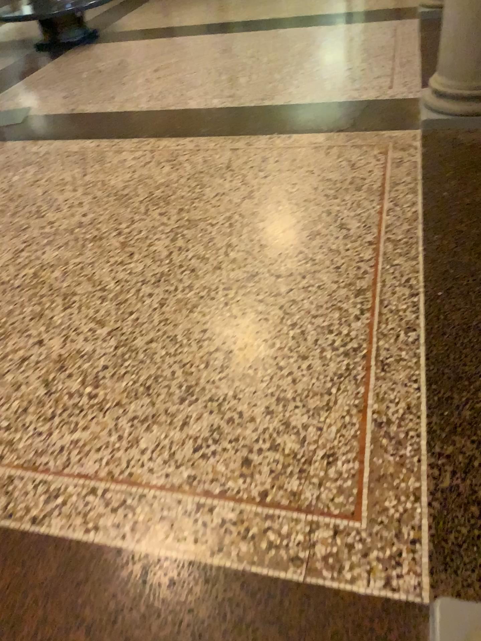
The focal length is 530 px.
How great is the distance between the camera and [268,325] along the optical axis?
205 cm

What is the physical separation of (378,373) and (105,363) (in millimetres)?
998

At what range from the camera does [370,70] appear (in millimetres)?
4203

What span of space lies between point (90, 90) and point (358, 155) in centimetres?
289

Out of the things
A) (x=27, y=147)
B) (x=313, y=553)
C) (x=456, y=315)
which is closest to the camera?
(x=313, y=553)

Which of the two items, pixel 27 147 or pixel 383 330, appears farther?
pixel 27 147

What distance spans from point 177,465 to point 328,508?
47 centimetres

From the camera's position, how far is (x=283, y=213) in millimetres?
2697

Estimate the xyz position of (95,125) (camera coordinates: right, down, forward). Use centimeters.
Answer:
(-110, -144, 405)

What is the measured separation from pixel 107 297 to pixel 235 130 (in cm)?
189

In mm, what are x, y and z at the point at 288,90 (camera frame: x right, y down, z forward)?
(380, -1743, 4137)

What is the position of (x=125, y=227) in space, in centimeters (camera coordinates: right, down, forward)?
(-60, -45, 277)

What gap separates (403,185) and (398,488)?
5.83ft

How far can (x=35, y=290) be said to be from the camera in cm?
244

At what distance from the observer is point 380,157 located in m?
3.04

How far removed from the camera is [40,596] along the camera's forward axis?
1.35 meters

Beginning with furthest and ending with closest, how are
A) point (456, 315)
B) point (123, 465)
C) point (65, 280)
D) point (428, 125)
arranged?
point (428, 125), point (65, 280), point (456, 315), point (123, 465)

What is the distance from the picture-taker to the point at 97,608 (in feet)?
4.30

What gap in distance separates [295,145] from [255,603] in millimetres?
2695

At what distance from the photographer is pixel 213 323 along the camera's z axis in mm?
2102

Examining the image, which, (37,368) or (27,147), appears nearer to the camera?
(37,368)

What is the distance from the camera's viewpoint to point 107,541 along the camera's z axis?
146 cm
